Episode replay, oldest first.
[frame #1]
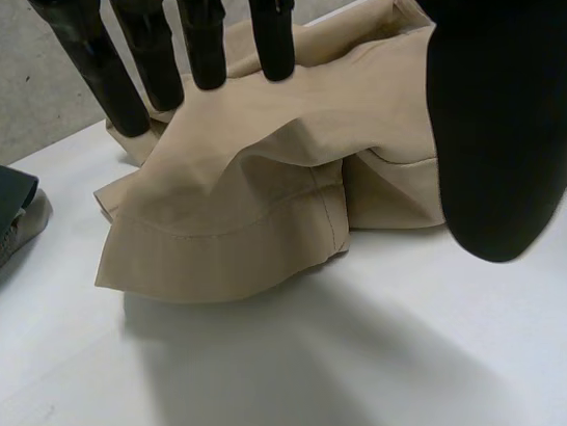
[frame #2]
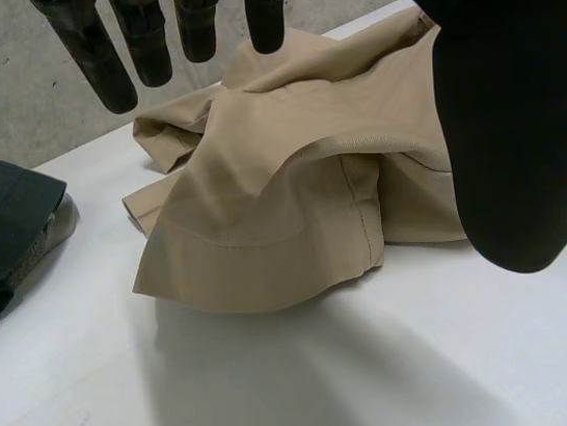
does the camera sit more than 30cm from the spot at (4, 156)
Yes.
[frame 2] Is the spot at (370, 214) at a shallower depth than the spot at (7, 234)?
Yes.
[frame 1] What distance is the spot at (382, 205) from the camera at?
About 19.9cm.
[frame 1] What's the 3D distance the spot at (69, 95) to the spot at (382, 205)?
About 60.8cm.
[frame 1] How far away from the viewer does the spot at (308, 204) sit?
About 18.7cm.
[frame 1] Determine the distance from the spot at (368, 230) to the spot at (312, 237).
About 3.6cm.
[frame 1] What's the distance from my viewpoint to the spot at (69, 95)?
About 63.2cm.
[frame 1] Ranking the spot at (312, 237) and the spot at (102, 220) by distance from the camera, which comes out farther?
The spot at (102, 220).
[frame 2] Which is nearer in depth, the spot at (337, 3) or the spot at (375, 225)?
The spot at (375, 225).
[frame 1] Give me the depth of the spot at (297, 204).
About 18.6cm.
